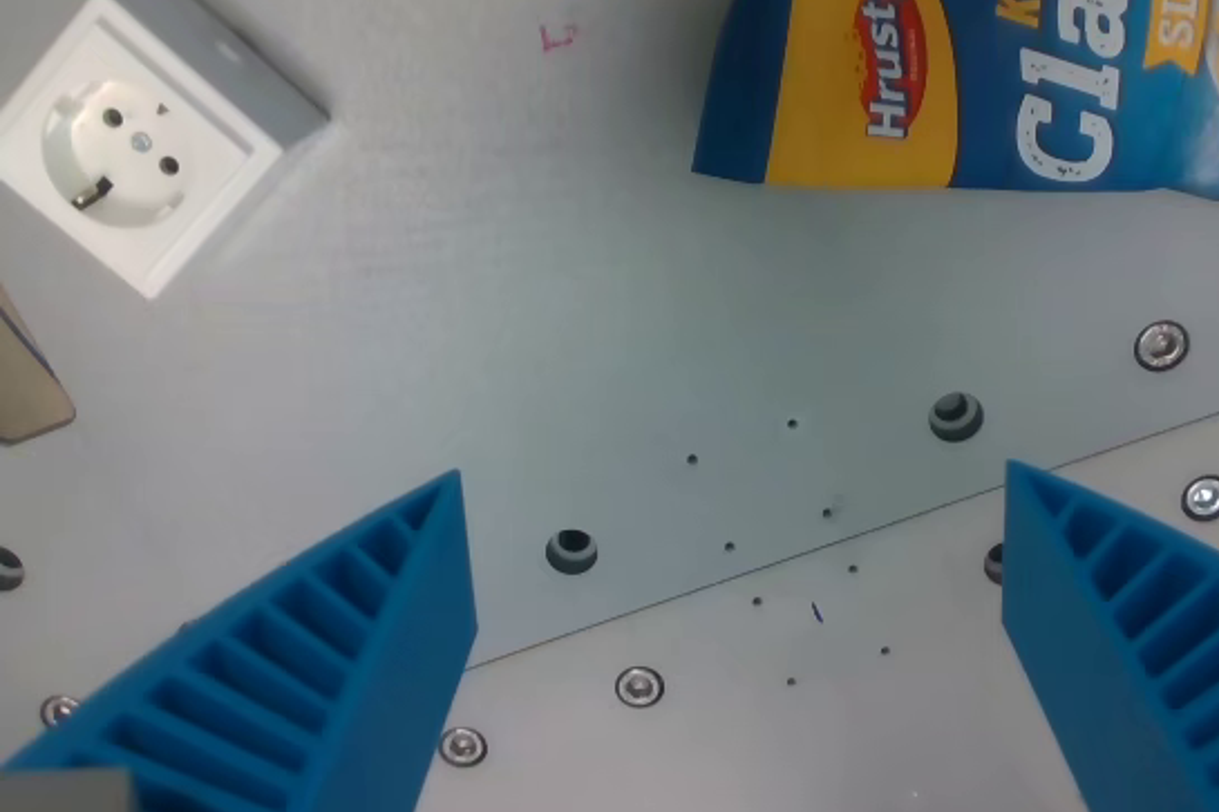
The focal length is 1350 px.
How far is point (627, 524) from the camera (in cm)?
46.9
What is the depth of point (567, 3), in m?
0.400
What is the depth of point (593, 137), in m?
0.416
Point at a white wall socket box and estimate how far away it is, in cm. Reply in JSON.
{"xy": [146, 119], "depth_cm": 37.5}
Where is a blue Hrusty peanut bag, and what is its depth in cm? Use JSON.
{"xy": [1074, 19], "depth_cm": 37.8}
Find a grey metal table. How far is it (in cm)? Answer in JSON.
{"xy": [515, 298], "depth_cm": 43.6}
